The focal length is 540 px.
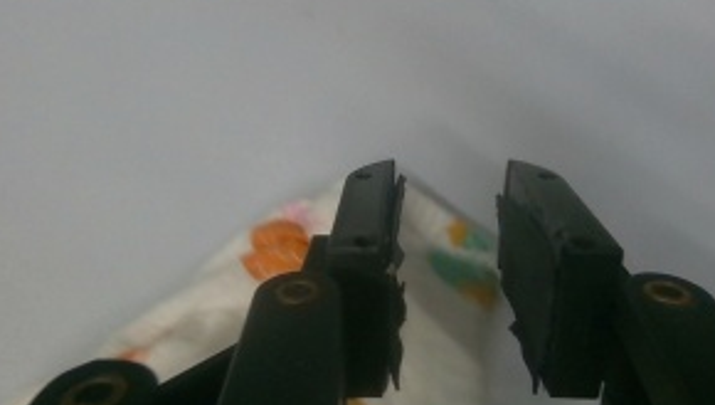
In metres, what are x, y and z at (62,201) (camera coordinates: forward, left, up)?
(0.211, 0.111, 0.001)

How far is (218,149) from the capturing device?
0.666ft

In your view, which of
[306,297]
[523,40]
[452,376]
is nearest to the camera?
[306,297]

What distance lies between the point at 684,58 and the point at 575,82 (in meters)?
0.038

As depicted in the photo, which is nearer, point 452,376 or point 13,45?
point 452,376

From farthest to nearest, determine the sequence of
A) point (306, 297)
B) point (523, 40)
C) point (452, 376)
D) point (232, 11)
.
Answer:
point (232, 11) → point (523, 40) → point (452, 376) → point (306, 297)

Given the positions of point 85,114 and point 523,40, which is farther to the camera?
point 85,114

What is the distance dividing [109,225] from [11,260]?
40 millimetres

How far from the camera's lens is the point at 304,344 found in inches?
2.55

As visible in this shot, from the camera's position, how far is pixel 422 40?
7.75 inches

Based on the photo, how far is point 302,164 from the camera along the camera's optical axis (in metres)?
0.195

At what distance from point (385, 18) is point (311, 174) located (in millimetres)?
67

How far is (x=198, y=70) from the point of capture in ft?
0.701

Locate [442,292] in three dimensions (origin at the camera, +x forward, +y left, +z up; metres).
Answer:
(0.171, -0.028, -0.029)

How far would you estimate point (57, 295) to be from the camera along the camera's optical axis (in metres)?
0.201

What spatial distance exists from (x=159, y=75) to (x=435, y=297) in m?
0.139

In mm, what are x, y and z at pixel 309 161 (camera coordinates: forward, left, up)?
(194, 17, 15)

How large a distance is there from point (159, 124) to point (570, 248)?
176 millimetres

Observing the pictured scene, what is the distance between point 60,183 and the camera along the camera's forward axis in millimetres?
213

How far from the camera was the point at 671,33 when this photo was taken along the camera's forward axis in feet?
0.585

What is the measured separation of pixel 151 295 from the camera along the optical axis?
194mm

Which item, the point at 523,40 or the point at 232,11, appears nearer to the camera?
the point at 523,40

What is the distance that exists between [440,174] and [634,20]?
90mm
